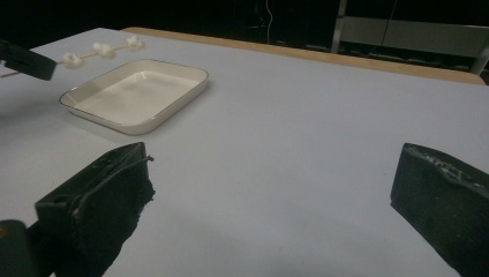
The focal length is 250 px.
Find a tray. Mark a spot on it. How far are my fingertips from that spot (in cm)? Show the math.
Where the fingertips would meet: pixel (263, 153), depth ≈ 11.2 cm
Tray: pixel (129, 99), depth ≈ 33.2 cm
Ahead = object depth - fingertip depth = 33.2 - 11.2 = 22.0 cm
Right of the fingertips ≈ -16.1 cm
Down from the fingertips ≈ -5.8 cm
Total distance = √(ahead² + right² + down²) = √(22.0² + (-16.1)² + (-5.8)²) = 27.9 cm
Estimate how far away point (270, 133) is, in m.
0.266
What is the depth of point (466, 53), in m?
1.319
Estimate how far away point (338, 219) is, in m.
0.183
